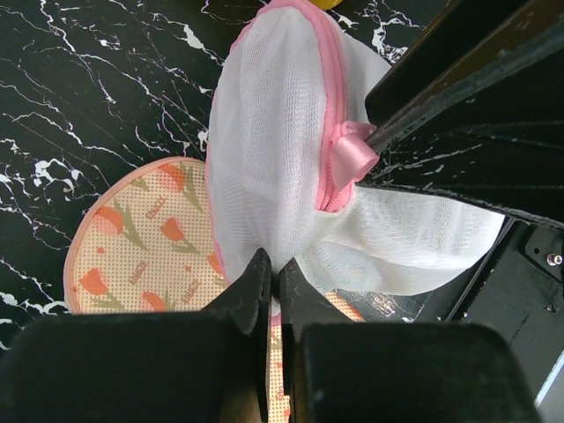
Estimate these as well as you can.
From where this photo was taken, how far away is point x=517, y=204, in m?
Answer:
It's about 0.088 m away.
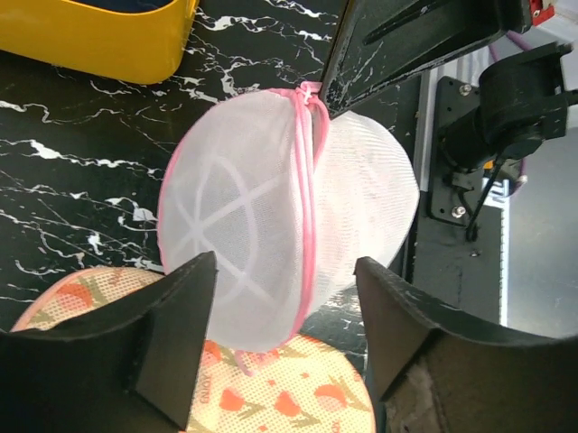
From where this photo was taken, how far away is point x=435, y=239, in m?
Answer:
It's about 0.414 m away.
